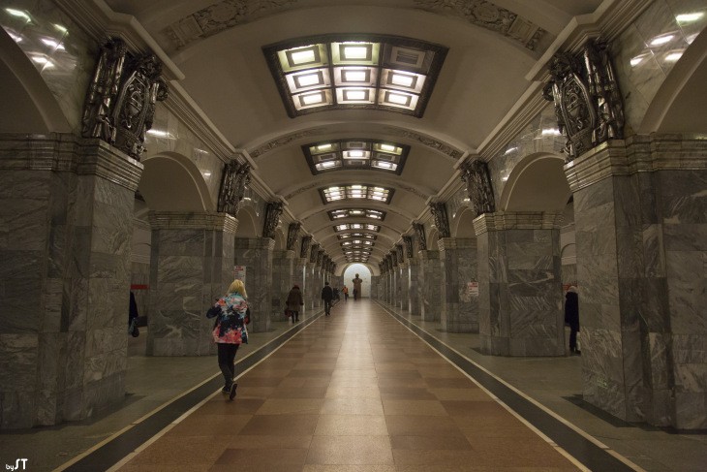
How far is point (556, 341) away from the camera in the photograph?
8.52 m

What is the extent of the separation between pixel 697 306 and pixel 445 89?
216 inches

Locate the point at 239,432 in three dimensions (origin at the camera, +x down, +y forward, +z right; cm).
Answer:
(186, 402, -108)

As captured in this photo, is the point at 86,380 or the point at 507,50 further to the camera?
the point at 507,50

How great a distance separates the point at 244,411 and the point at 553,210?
7068mm

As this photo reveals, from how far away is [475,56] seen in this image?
22.7ft

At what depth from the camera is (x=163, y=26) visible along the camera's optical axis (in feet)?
17.9

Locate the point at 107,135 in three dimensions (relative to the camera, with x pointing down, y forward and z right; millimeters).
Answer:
(-1118, 4715, -2736)

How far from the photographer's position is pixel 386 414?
459 cm

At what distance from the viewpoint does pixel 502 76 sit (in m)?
7.02

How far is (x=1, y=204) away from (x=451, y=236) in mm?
11091

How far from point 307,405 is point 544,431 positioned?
2514 mm

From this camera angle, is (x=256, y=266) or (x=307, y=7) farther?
(x=256, y=266)

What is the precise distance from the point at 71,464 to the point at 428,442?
9.49 feet

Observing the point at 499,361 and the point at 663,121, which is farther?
the point at 499,361

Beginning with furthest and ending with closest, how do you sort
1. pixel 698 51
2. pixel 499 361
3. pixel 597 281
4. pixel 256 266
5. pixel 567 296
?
pixel 256 266 > pixel 567 296 > pixel 499 361 > pixel 597 281 > pixel 698 51

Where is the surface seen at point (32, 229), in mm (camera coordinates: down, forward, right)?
(-70, 4410, -3334)

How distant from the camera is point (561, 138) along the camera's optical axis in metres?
6.20

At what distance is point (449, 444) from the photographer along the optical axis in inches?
146

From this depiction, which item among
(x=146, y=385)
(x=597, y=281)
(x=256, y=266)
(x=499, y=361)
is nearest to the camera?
(x=597, y=281)

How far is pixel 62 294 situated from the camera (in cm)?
444

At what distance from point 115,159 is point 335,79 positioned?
4.76 meters

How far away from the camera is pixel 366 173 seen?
15.0m
